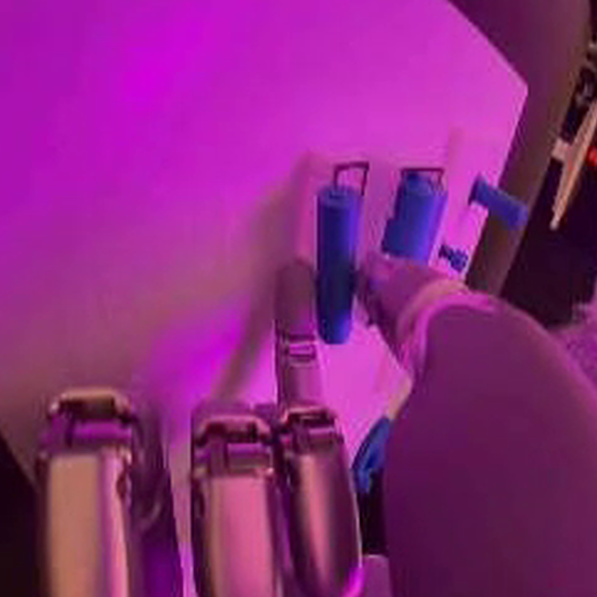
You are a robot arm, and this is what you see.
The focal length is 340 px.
For point (509, 157) versus point (142, 224), the deeper object is point (509, 157).
For point (229, 206) versus point (120, 224), the deeper object is point (229, 206).
The camera sees point (139, 303) at a depth of 0.095 m.
Along the camera's viewing axis, point (390, 38) is 0.121 m out.
Taking depth into account, point (268, 3) and point (120, 224) are 0.062 m apart.
